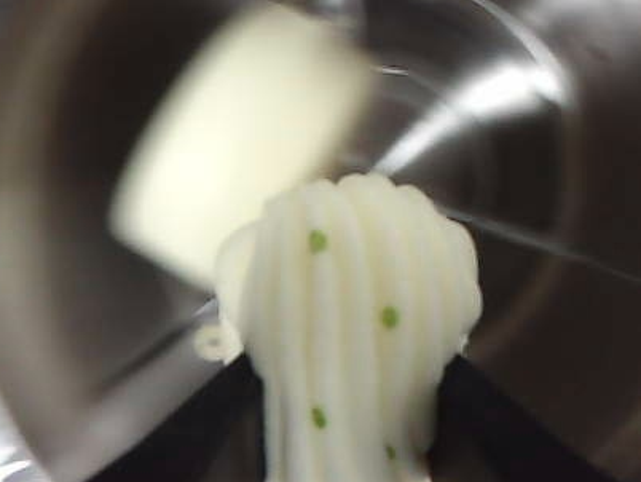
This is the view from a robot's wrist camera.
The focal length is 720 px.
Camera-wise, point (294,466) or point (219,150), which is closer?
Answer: point (294,466)
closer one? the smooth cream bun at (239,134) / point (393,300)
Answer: point (393,300)
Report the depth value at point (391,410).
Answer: 109 millimeters
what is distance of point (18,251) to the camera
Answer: 142 millimeters
